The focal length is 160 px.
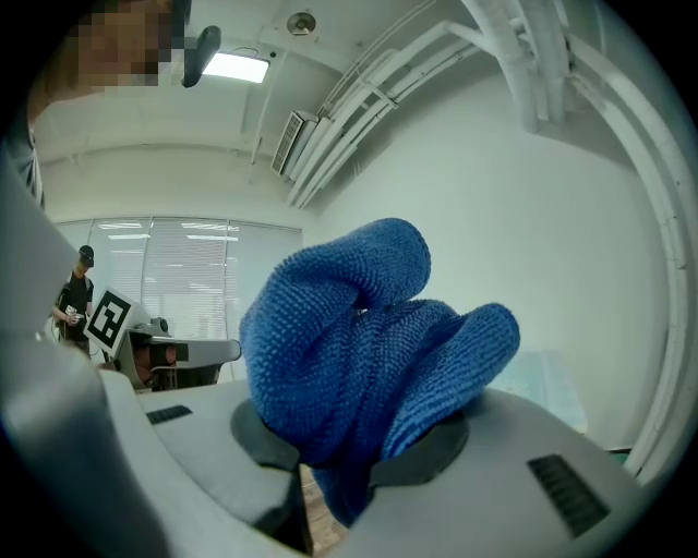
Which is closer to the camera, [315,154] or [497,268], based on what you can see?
[497,268]

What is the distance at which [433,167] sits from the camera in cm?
101.8

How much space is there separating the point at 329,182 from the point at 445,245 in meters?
2.067

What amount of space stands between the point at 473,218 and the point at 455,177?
0.327 meters

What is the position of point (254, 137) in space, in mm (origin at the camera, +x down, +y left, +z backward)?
(-1910, 1301, -1651)

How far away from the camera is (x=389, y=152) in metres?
1.349

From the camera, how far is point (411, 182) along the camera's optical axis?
118.8 centimetres

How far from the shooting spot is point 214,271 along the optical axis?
168.4 centimetres

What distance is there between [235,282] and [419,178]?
7.413ft

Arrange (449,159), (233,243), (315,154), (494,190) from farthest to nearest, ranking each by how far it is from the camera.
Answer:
1. (233,243)
2. (315,154)
3. (449,159)
4. (494,190)

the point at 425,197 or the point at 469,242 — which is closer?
the point at 469,242

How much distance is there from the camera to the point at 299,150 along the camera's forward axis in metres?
1.551

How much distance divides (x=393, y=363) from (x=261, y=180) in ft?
9.510

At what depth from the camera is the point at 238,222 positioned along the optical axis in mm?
1902

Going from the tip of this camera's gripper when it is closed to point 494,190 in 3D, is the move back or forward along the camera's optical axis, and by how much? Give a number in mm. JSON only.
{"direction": "forward", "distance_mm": 605}

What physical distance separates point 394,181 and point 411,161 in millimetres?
230

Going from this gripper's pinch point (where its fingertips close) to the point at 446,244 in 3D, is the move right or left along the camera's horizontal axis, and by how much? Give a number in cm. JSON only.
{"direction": "right", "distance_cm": 64.4}

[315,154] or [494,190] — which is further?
[315,154]

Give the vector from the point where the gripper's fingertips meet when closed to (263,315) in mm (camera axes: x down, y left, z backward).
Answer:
(-40, 24, 53)

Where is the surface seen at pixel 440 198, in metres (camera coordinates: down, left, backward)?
(-0.553, -0.629, -1.006)

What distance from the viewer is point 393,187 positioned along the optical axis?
1345 millimetres

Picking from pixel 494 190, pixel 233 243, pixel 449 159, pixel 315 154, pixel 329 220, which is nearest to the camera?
pixel 494 190

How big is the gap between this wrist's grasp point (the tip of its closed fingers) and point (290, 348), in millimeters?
63

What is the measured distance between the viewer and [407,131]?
1162mm

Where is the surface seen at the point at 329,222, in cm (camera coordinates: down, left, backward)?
(-78.8, 29.1, -228.4)

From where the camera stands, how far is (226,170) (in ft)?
5.965

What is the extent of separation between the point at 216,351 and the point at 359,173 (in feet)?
6.812
